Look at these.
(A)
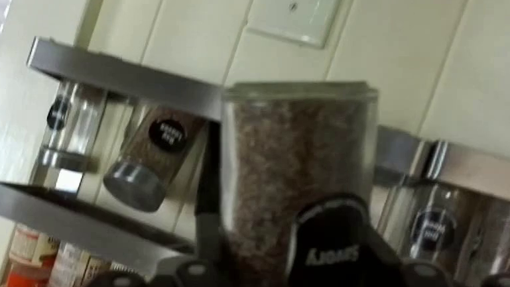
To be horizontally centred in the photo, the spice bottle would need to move right.
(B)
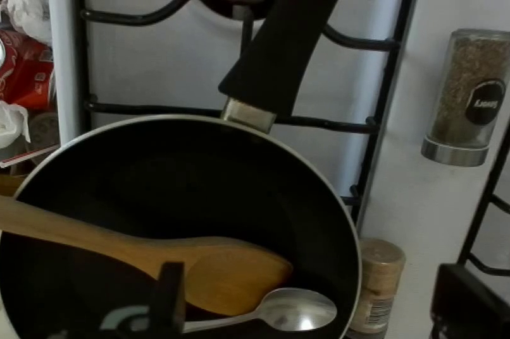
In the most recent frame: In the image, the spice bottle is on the right.
